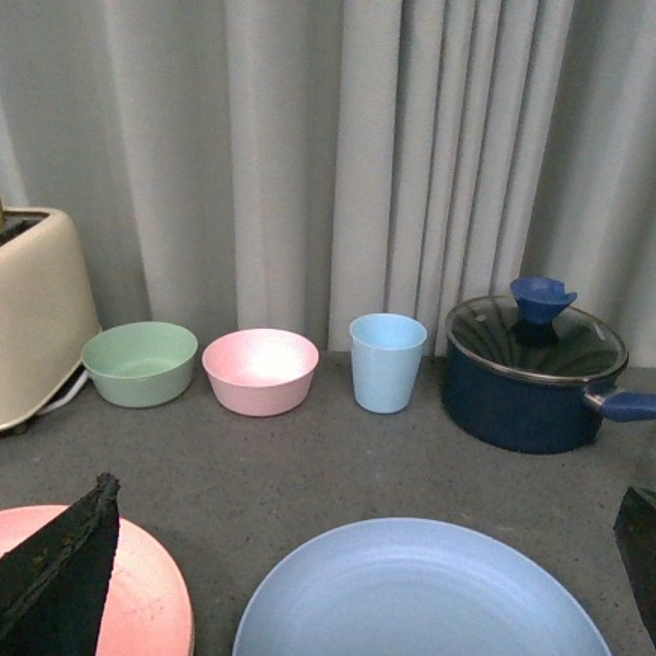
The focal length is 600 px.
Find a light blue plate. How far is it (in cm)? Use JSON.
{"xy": [427, 635], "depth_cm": 38.5}
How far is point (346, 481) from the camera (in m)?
0.52
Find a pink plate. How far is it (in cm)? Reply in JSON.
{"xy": [151, 611], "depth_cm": 37.9}
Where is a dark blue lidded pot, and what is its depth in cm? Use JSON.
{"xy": [533, 370], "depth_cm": 51.3}
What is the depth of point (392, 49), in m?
0.53
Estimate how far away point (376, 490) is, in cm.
50.8
